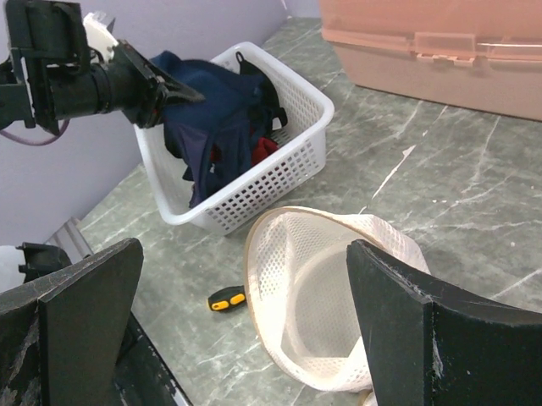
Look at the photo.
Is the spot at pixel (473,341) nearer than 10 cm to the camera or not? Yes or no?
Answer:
Yes.
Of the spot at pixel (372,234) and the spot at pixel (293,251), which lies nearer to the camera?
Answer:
The spot at pixel (372,234).
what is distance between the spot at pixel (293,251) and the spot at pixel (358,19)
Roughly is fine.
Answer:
33 cm.
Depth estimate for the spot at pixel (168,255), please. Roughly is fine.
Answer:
58 cm.
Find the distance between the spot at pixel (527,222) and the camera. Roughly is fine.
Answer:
39 cm.
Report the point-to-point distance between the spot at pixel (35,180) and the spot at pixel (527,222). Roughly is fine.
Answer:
79 cm.
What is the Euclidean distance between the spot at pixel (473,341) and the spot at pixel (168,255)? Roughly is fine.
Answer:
56 cm.
